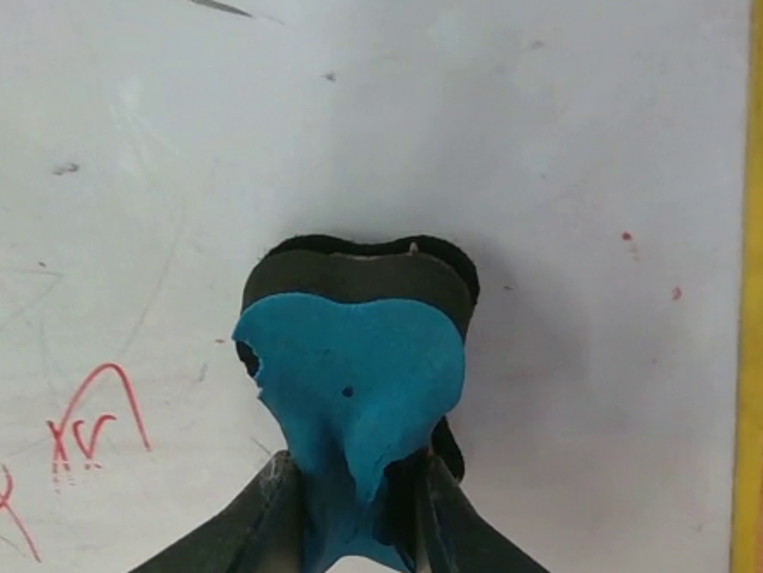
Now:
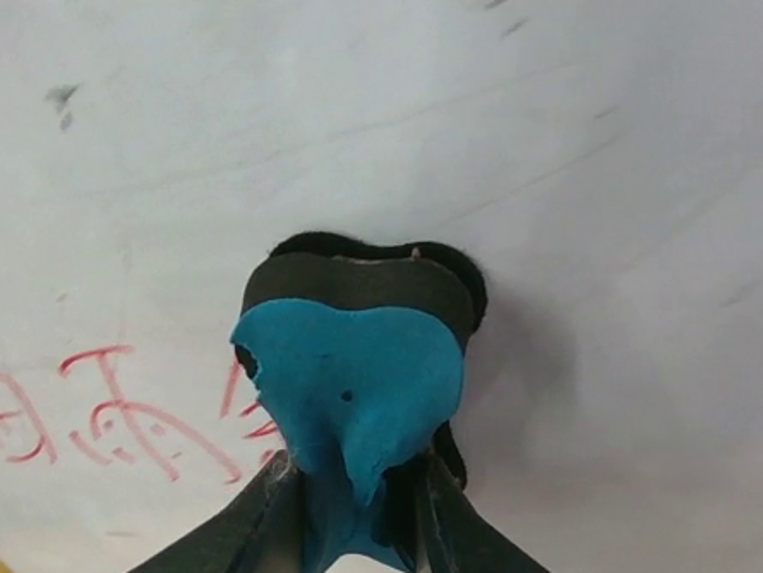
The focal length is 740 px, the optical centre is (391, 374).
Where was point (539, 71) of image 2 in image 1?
out of view
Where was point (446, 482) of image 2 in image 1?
on the gripper
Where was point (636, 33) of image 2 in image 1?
[29, 214]
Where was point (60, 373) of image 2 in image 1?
out of view
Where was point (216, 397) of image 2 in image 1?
out of view
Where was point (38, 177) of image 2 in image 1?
out of view
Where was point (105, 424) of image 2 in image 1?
out of view
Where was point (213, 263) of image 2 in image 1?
out of view
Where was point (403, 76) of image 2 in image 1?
out of view
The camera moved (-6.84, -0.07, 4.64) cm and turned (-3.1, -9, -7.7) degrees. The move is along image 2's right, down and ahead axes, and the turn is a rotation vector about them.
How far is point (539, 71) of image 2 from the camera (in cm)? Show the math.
Same point in image 1: out of view, so can't triangulate
Depth ≈ 9.5 cm
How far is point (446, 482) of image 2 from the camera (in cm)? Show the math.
Same point in image 1: it moves with the camera, so can't triangulate
Depth ≈ 12.6 cm
